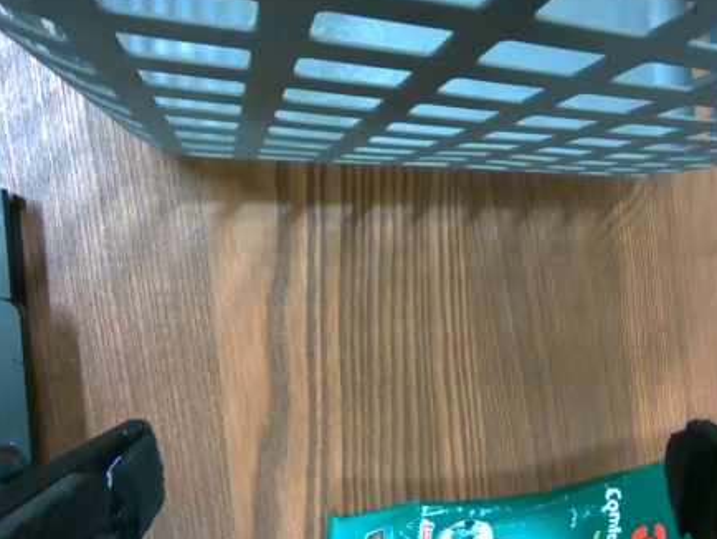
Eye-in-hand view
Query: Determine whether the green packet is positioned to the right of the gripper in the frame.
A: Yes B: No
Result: A
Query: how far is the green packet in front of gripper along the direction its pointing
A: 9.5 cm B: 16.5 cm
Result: B
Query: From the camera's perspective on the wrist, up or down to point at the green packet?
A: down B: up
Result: A
